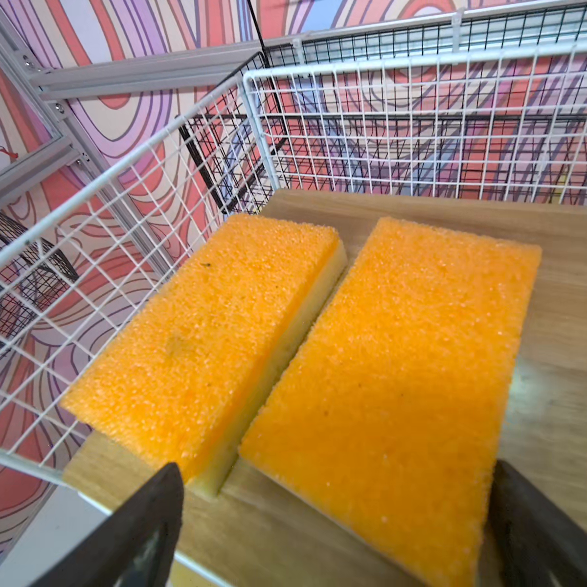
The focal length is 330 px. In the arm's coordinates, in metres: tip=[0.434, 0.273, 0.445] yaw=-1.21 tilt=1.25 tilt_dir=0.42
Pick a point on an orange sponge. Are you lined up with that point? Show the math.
Orange sponge: pixel (393, 385)
Going straight down, the gripper lands at: (335, 480)
Gap right in the picture ≈ 0.020 m
Gap up in the picture ≈ 0.022 m
Picture right, in the arm's axes = (cos(yaw), sin(yaw)) = (cos(-1.21), sin(-1.21)) = (0.353, -0.936)
Picture up, in the arm's axes = (-sin(yaw), cos(yaw)) = (0.936, 0.353)
Move = gap right × picture right + gap up × picture up = 0.020 × (0.353, -0.936) + 0.022 × (0.936, 0.353) = (0.028, -0.011) m
New position = tip + move = (0.434, 0.273) + (0.028, -0.011) = (0.462, 0.262) m
Distance to move = √(0.028² + (-0.011)²) = 0.030 m
Lined up (within 0.02 m)? 0.030 ≥ 0.02, so no
